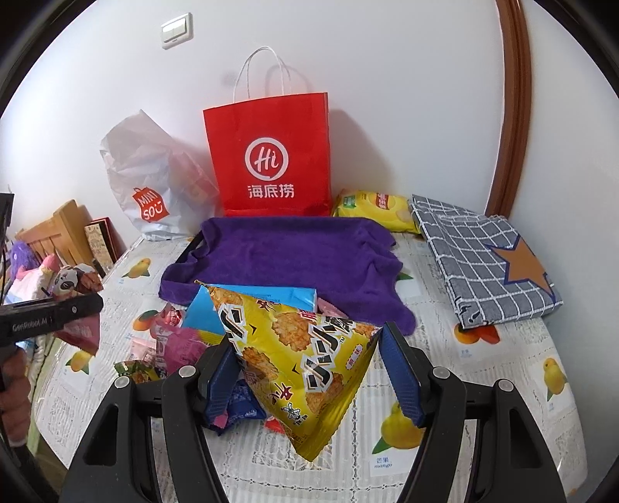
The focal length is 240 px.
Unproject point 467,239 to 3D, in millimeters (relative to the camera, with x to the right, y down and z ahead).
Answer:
(314, -49, 417)

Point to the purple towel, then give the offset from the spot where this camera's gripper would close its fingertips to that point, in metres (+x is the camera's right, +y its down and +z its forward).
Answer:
[294,255], offset (-0.036, -0.051, 0.293)

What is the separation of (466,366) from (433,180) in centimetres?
44.7

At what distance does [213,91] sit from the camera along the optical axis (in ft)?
1.329

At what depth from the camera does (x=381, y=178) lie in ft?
1.727

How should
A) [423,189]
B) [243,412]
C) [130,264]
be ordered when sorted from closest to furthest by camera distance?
[243,412], [130,264], [423,189]

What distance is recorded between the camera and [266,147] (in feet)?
1.266

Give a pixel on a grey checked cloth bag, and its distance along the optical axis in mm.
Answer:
[480,255], 375 mm

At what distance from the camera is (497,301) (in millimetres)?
278

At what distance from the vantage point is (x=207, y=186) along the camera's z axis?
1.575 ft

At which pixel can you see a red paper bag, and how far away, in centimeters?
(271, 154), 39.4 centimeters

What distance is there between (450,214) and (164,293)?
1.975ft

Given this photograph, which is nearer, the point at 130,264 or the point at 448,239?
the point at 448,239

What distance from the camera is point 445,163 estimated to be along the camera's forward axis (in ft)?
1.577

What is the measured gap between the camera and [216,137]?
0.376 metres

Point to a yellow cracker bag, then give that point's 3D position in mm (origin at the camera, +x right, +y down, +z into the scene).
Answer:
[302, 360], at (-5, 37, 85)

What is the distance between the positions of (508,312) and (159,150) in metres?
0.672

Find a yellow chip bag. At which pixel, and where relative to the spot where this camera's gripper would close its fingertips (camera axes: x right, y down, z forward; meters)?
(371, 209), offset (0.115, -0.146, 0.340)

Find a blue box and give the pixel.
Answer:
(271,296)

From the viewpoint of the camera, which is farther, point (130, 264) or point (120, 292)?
point (130, 264)

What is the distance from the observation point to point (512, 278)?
316 millimetres

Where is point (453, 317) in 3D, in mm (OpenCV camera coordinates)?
(201, 77, 295)

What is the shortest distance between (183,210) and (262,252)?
206 millimetres
